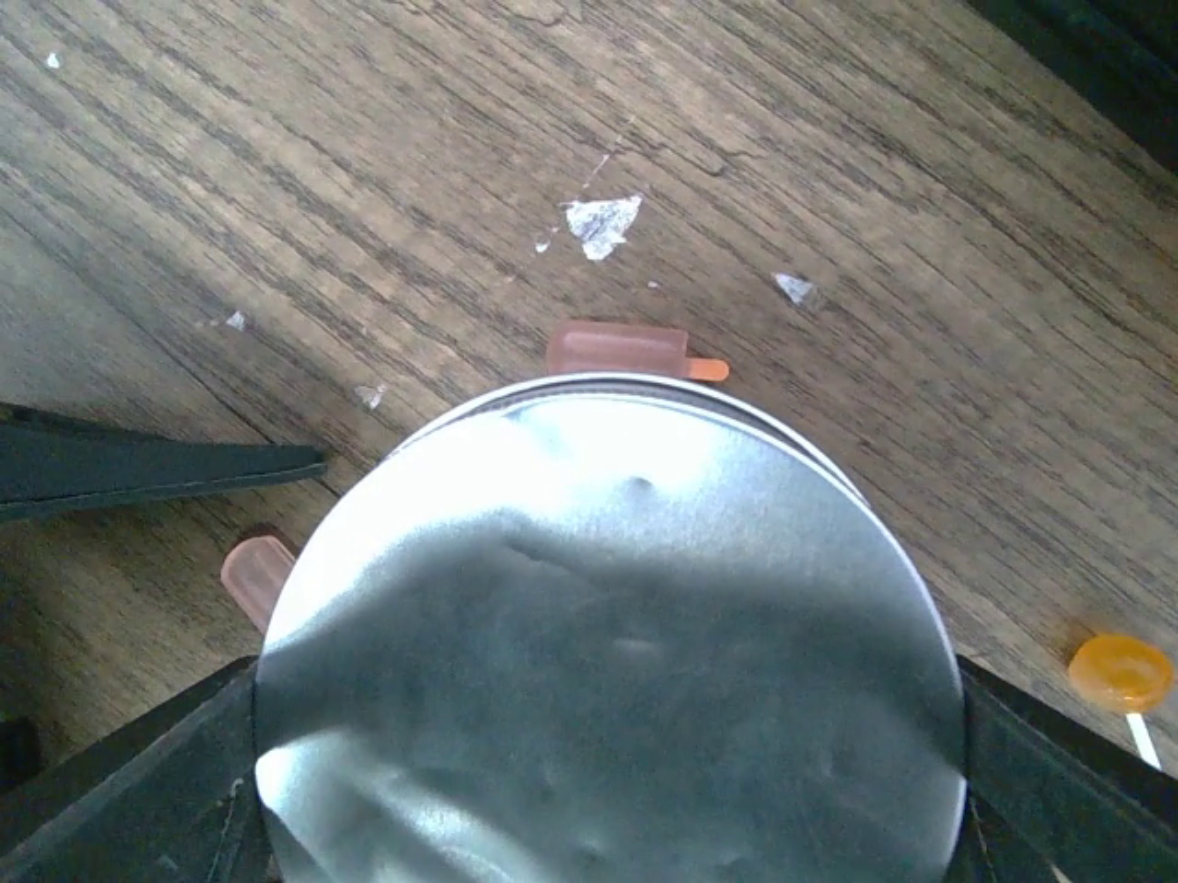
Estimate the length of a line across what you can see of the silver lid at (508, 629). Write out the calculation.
True span: about 7.5 cm
Endpoints: (269, 629), (945, 629)
Span in pixels = 945 - 269 = 676 px
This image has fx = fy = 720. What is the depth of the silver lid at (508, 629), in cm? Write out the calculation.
Depth = focal length * true span / span in pixels = 720 * 7.5 / 676 = 8.0 cm
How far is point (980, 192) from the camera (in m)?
0.138
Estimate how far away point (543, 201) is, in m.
0.146
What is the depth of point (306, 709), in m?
0.082
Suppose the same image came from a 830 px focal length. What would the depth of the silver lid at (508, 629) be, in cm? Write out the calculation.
Depth = focal length * true span / span in pixels = 830 * 7.5 / 676 = 9.2 cm
